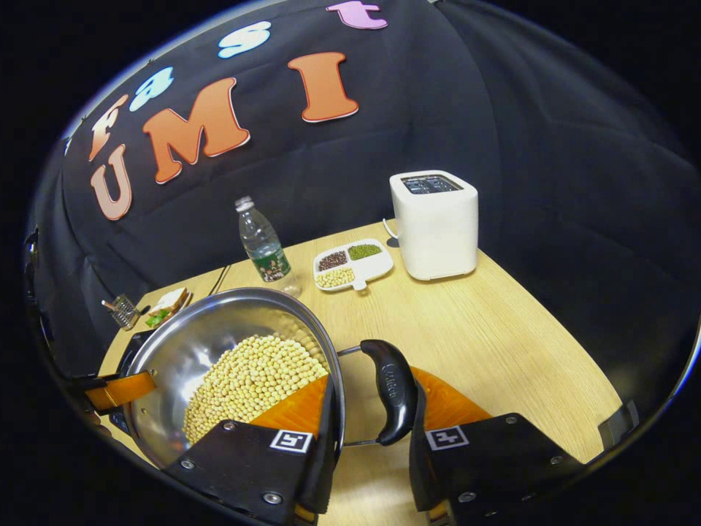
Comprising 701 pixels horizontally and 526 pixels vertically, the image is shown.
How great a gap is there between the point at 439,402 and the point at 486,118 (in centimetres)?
87.4

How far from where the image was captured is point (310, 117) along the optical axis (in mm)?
527

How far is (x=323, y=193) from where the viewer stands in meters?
0.671

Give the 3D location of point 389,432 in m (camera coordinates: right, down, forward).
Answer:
(0.017, 0.092, 0.083)

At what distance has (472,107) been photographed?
51.9 cm

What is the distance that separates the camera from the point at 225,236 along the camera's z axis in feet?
2.207

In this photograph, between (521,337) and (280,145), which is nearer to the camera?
(521,337)

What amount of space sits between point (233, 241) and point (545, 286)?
1.077 m

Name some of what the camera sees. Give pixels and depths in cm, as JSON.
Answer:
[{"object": "table", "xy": [481, 329], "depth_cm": 27.1}]

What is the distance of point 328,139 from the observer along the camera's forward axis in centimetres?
57.8

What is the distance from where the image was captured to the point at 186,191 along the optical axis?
1.835ft

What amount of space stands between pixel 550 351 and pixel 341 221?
0.666 m

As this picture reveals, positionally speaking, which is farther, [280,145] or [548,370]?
[280,145]

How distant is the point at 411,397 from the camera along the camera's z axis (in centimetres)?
9.6

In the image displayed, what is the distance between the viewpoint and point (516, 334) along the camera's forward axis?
24.0 centimetres

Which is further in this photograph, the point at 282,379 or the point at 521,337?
the point at 521,337

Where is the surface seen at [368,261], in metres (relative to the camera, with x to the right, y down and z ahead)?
(0.036, -0.004, 0.465)

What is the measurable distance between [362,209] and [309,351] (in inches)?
23.32
